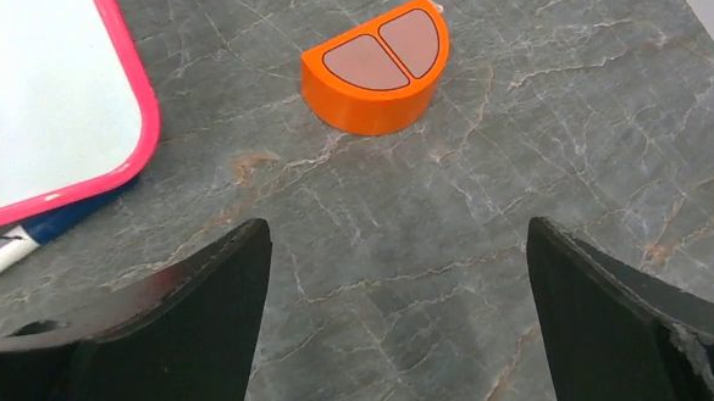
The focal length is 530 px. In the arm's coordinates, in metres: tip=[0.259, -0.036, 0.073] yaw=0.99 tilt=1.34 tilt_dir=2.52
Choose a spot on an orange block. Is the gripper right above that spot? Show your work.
Orange block: at (374, 70)
Where the gripper would land: (377, 284)
Offset right in the picture ≈ -0.006 m
Offset up in the picture ≈ 0.078 m
Picture right, in the arm's axes = (cos(yaw), sin(yaw)) = (cos(0.99), sin(0.99)) = (0.549, 0.836)
Picture up, in the arm's axes = (-sin(yaw), cos(yaw)) = (-0.836, 0.549)
Move = offset right × picture right + offset up × picture up = -0.006 × (0.549, 0.836) + 0.078 × (-0.836, 0.549) = (-0.069, 0.038) m
Target = tip + move = (0.259, -0.036) + (-0.069, 0.038) = (0.190, 0.002) m
Length of the move = √((-0.069)² + 0.038²) = 0.079 m
Lined up (within 0.02 m)? 0.079 ≥ 0.02, so no
